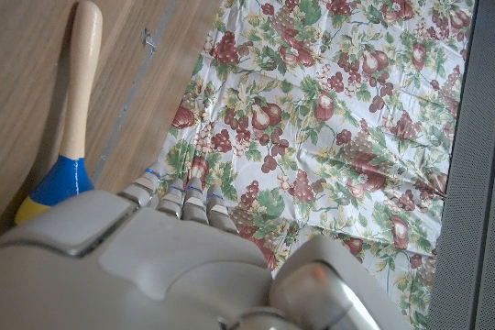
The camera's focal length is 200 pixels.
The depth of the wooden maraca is 14.9 cm.
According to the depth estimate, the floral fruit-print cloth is 58.5 cm from the camera.
